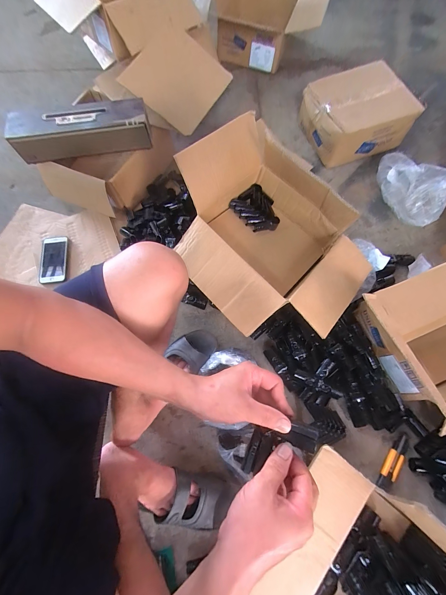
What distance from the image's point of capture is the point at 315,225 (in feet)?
2.410

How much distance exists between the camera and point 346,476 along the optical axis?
0.499 m

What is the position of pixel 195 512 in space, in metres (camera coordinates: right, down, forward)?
(-0.063, 0.486, 0.559)

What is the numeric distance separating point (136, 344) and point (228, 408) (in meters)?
0.152

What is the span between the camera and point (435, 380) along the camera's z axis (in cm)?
67.5

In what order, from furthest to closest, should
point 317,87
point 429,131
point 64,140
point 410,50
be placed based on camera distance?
point 410,50, point 429,131, point 317,87, point 64,140

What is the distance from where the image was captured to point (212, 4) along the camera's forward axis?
1.012m

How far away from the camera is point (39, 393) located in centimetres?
38.2

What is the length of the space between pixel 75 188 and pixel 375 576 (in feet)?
4.307

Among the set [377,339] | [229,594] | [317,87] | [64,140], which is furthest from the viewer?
[317,87]

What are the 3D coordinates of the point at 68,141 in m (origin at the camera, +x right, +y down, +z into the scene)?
(-0.482, -0.484, 0.767)

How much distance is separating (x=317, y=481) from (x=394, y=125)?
1.169 metres

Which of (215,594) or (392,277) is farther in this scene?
(392,277)

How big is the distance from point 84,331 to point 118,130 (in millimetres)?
706

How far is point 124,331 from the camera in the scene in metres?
0.348

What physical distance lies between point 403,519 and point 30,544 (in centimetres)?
71.2

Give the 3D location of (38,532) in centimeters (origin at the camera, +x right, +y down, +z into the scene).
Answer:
(-24.3, 31.0, 32.5)

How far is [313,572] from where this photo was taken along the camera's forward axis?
1.526ft

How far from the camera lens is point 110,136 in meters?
0.751

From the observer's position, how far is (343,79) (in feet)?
3.135

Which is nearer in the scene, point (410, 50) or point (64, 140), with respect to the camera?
point (64, 140)

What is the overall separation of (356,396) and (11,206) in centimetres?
136.1

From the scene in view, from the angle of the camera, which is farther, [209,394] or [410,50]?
[410,50]
